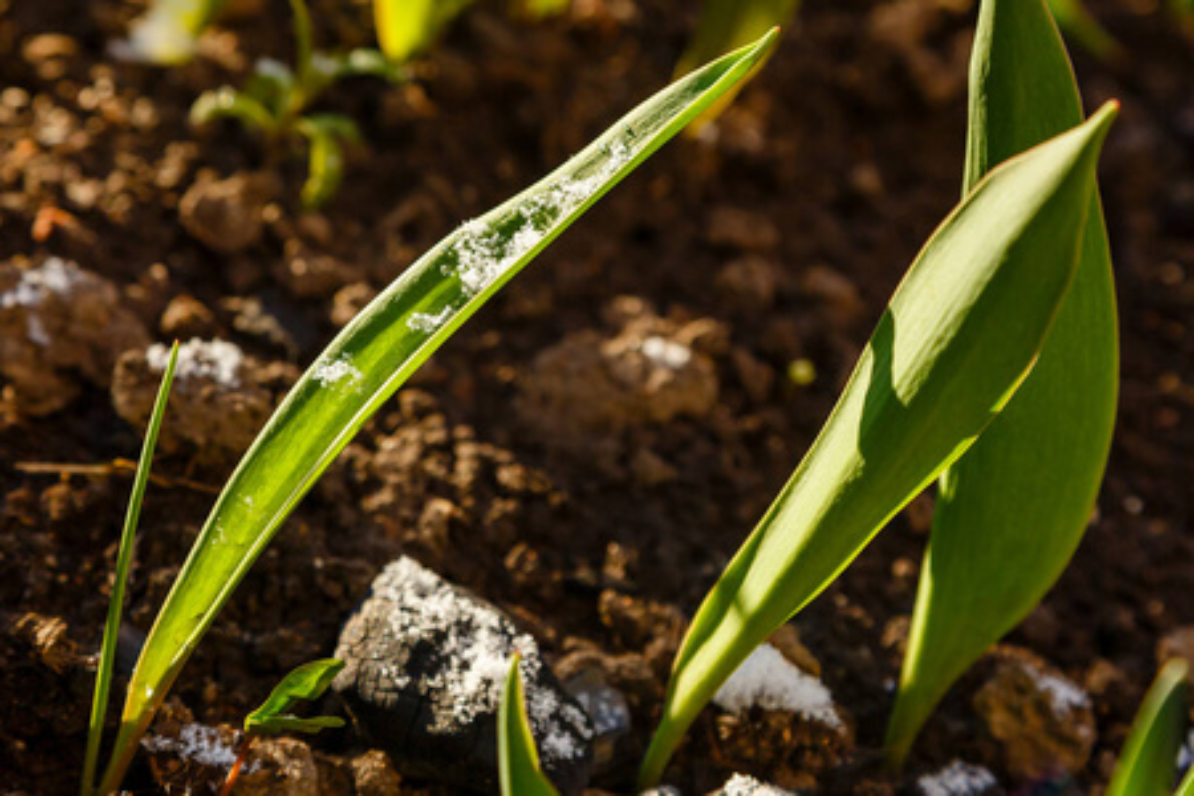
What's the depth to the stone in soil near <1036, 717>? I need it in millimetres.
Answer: ~327 mm
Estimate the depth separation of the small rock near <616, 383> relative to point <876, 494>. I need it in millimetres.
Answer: ~114 mm
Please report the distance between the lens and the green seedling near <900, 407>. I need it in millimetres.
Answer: ~252 mm
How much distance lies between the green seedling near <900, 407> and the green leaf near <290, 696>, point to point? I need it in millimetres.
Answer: ~101 mm
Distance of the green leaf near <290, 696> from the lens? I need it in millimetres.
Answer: ~273 mm
